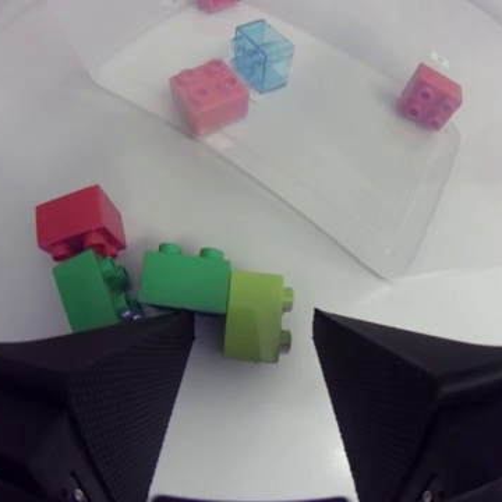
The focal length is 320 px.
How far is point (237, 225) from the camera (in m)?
0.15
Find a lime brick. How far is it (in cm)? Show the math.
Location: (255, 314)
Edge pixels: (254, 361), (263, 273)
Apparent size = √((263 − 254)² + (361 − 273)²) = 88 px
Actual size ≈ 3.1 cm
Distance from the camera = focal length × actual size / apparent size = 320 × 3.1 / 88 = 11.3 cm
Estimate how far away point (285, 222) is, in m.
0.15
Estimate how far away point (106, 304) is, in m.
0.10
